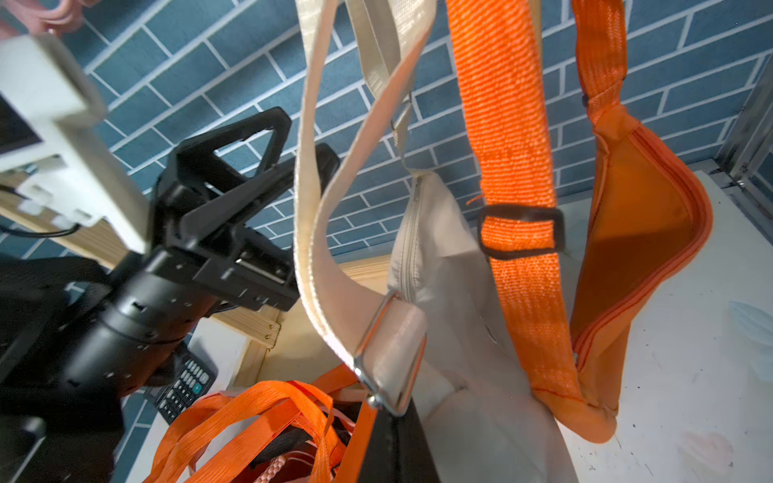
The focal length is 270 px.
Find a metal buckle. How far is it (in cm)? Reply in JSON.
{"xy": [511, 212], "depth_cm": 9.6}
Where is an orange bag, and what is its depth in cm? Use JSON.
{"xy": [508, 111], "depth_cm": 8.1}
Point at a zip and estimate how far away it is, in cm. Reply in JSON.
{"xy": [685, 188], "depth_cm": 21.4}
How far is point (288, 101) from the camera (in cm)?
39.2
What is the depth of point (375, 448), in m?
0.067
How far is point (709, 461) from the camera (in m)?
0.264
